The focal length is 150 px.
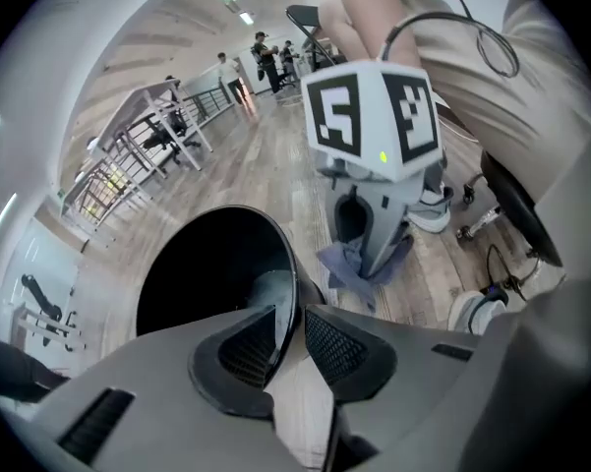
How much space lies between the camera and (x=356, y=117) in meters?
0.066

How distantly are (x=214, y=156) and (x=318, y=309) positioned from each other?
1.372 metres

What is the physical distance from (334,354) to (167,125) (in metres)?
1.425

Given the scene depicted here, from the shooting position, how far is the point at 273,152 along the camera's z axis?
76.6 centimetres

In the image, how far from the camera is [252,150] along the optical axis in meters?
0.872

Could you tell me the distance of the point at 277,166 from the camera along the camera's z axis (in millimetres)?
669

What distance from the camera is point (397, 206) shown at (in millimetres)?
102

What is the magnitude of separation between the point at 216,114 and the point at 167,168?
2.732 meters

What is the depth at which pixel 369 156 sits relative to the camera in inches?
2.99

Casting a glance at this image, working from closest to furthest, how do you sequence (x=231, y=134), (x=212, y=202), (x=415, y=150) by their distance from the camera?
(x=415, y=150) < (x=212, y=202) < (x=231, y=134)

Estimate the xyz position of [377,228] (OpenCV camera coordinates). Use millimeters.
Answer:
(74, -7, 126)

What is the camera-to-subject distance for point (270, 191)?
0.580 m

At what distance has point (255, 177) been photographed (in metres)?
0.673

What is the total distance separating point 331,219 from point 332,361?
0.148 m

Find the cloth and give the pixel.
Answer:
(346,268)

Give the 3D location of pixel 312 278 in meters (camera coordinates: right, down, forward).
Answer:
(0.040, 0.103, 0.347)

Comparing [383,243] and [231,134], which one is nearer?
[383,243]

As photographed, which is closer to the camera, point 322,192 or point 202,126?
point 322,192
